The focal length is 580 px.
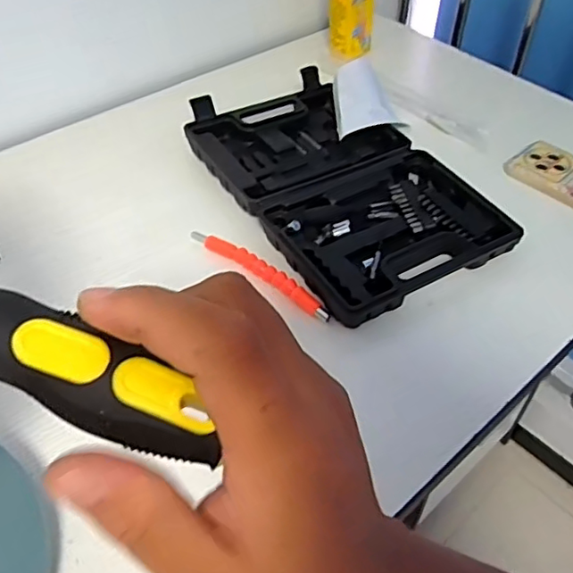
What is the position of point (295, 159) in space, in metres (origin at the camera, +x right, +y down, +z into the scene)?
(0.012, -0.146, 0.679)

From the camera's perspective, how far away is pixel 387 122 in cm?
68.7

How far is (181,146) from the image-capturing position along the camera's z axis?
679 mm

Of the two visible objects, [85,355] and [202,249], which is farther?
[202,249]

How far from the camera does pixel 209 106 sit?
70.1 cm

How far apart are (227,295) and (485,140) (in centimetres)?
62.2

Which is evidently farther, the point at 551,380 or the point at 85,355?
the point at 551,380

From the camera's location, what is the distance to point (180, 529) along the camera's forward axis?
150mm

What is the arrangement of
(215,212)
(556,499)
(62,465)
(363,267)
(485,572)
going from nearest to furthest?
1. (62,465)
2. (485,572)
3. (363,267)
4. (215,212)
5. (556,499)

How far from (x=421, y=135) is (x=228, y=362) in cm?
67.9

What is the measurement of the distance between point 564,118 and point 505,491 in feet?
2.683

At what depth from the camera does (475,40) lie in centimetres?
106.5

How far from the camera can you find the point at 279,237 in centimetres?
55.8

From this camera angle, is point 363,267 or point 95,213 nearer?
point 363,267

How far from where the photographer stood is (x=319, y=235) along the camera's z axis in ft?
1.919

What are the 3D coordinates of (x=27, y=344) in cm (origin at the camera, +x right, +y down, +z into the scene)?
(-6.5, 1.5, 15.2)

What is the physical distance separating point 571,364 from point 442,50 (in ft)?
2.471

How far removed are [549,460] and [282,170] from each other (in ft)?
3.238

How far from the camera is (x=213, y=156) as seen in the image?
659mm

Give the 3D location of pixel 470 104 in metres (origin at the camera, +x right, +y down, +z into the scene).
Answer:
(0.302, -0.297, 0.946)

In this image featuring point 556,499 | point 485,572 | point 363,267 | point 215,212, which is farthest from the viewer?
point 556,499

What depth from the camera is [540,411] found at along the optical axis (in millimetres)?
1223

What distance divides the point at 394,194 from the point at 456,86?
1.465ft
